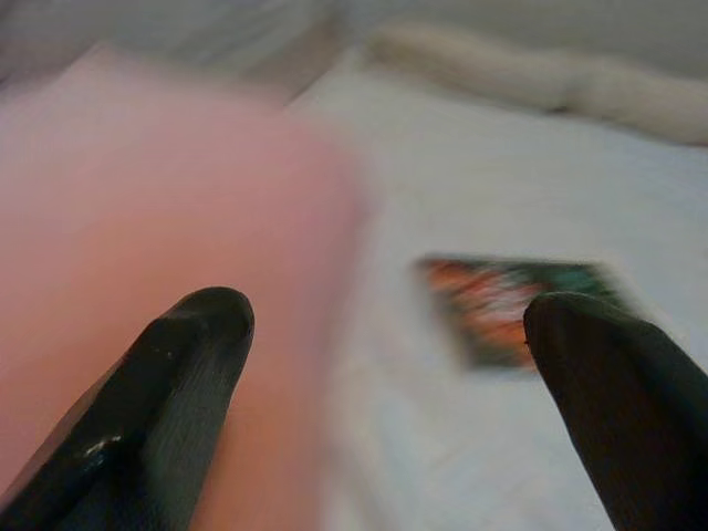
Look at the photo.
<question>Which is the closer of the two, the spot at 628,321 or the spot at 626,85?</question>
<answer>the spot at 628,321</answer>
<question>what is distance of the spot at 392,235 to the camera</question>
<answer>481 mm</answer>
<question>Is the spot at 340,419 more than 500 mm from where the picture was taken? Write 1 for yes and 0 for no.</question>
<answer>0</answer>
